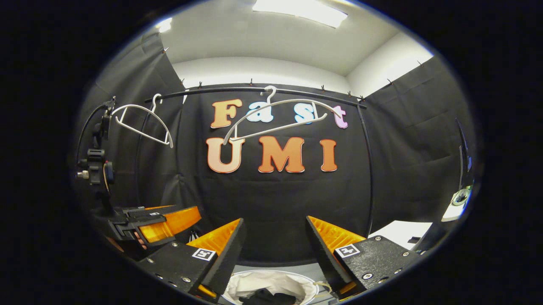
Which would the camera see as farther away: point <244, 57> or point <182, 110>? point <244, 57>
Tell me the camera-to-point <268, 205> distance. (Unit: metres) 1.05 meters
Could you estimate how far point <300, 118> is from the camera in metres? 1.29 meters
